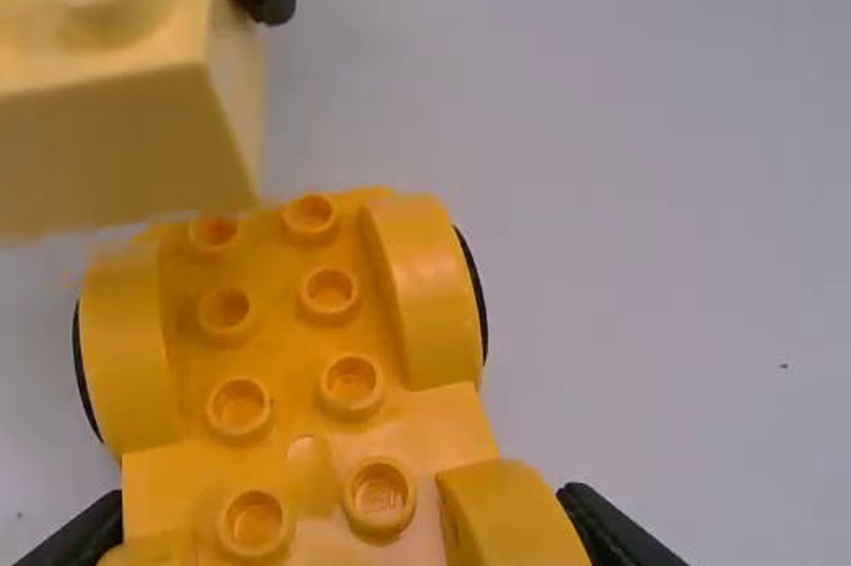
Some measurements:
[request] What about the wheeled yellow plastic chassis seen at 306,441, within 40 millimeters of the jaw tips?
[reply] Yes
